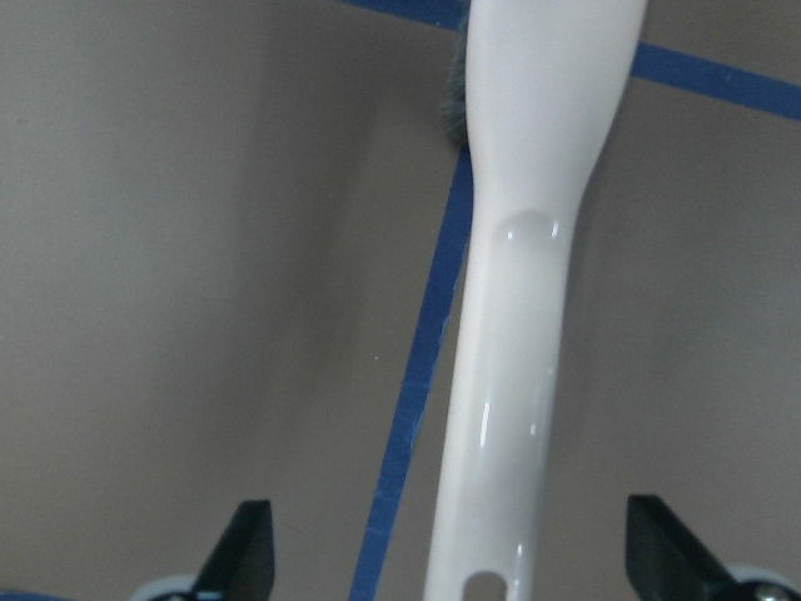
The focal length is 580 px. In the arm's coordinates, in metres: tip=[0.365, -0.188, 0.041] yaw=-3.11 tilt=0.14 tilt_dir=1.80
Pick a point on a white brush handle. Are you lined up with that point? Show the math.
White brush handle: pixel (548, 61)
Spot straight below the gripper: (447, 514)
Error right in the image: about 0.023 m
Error up in the image: about 0.115 m
Image right, in the arm's axes = (cos(yaw), sin(yaw)) = (cos(-3.11), sin(-3.11)) = (-1.000, -0.032)
Image up, in the arm's axes = (-sin(yaw), cos(yaw)) = (0.032, -1.000)
Move = error right * image right + error up * image up = 0.023 * (-1.000, -0.032) + 0.115 * (0.032, -1.000) = (-0.019, -0.116) m
Goal = tip + move = (0.365, -0.188) + (-0.019, -0.116) = (0.346, -0.304) m
Distance to move = sqrt((-0.019)^2 + (-0.116)^2) = 0.118 m
Lined up (within 0.02 m)? 0.118 >= 0.02, so no
